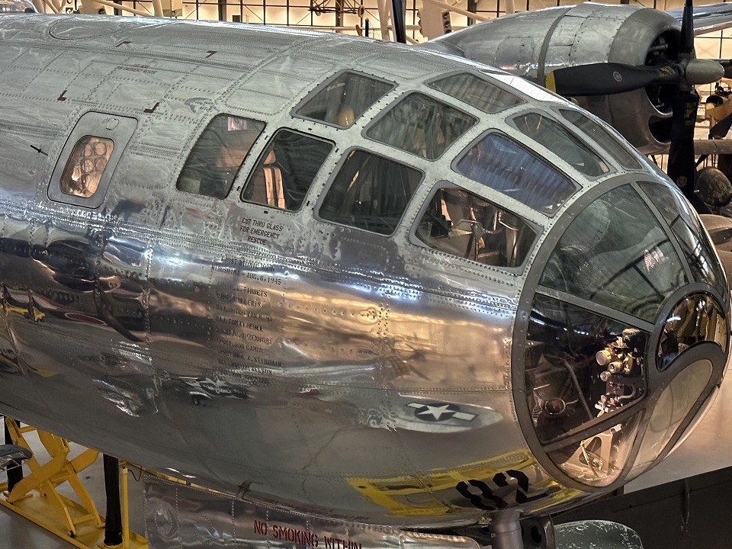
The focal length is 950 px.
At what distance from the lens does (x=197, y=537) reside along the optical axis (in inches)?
238

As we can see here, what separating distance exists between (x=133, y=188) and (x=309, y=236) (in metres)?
1.06

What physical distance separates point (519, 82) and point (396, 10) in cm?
801

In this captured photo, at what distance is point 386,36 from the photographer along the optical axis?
28.1 m

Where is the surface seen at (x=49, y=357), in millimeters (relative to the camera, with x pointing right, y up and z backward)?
(-1711, -451, -5079)

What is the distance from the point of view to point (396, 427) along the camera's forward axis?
436cm

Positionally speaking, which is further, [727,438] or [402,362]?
[727,438]

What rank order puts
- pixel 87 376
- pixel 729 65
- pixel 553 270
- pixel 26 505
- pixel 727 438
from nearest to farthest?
pixel 553 270, pixel 87 376, pixel 26 505, pixel 727 438, pixel 729 65

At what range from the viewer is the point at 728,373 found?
48.1 feet

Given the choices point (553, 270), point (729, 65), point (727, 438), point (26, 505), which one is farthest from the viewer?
point (729, 65)

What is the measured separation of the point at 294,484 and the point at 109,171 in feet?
6.21

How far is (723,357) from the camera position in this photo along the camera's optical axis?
460 centimetres

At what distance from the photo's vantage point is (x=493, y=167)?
448 cm

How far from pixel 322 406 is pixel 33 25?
3.68m

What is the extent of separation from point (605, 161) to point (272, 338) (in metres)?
1.83

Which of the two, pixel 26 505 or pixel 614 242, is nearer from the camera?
pixel 614 242

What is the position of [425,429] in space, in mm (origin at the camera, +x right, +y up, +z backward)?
(270, -702, -4324)

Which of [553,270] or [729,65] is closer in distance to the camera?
[553,270]

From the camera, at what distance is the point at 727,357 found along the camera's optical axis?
4725 mm

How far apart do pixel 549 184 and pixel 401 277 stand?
2.72ft

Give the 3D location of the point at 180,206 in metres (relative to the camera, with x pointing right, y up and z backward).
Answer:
(-0.93, 0.34, -4.72)

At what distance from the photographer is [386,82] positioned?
16.2 feet

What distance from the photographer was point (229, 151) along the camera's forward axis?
4775mm
